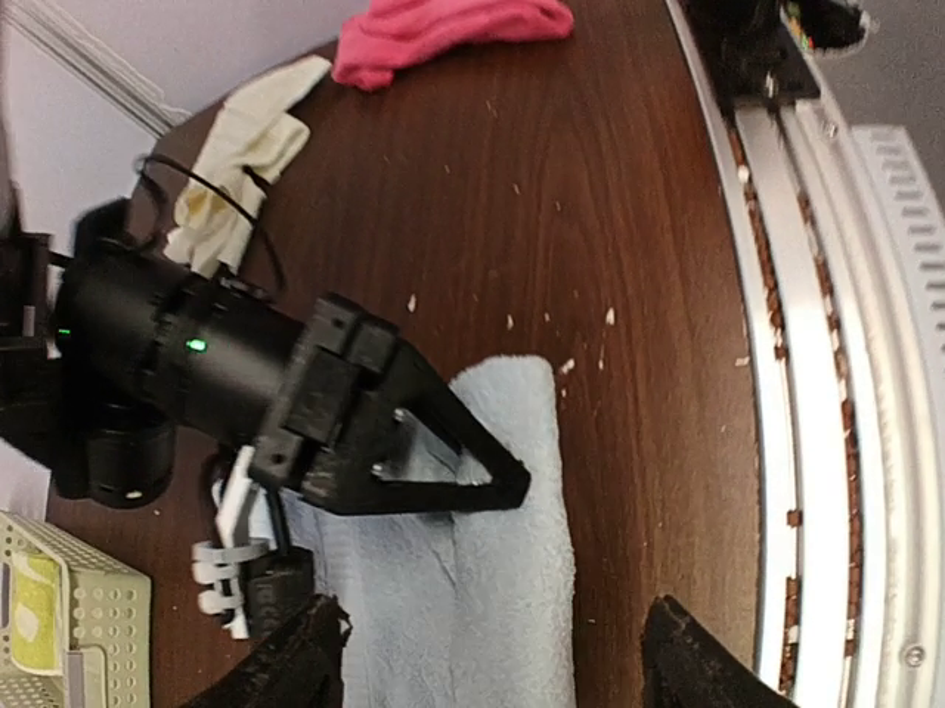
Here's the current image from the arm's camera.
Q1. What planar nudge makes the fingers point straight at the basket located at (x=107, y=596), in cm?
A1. left by 27.9 centimeters and down by 17.4 centimeters

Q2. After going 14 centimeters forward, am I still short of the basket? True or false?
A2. false

